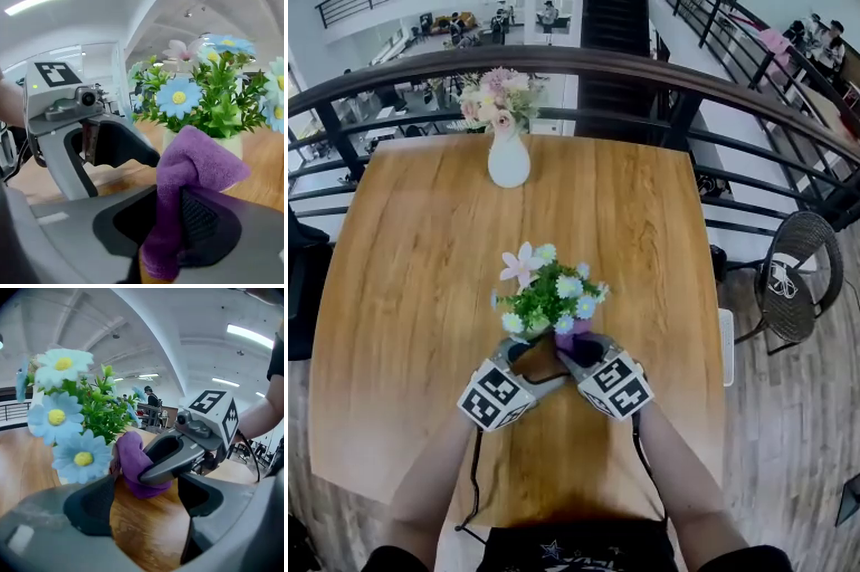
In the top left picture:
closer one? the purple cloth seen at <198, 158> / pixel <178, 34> The purple cloth seen at <198, 158> is closest.
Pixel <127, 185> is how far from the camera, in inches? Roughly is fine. It's about 7 in away.
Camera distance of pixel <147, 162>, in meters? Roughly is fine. 0.15 m, roughly.
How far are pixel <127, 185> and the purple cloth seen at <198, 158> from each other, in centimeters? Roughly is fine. Around 13 cm.
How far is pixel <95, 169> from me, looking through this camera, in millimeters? About 237 mm.
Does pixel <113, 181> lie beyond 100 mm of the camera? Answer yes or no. yes
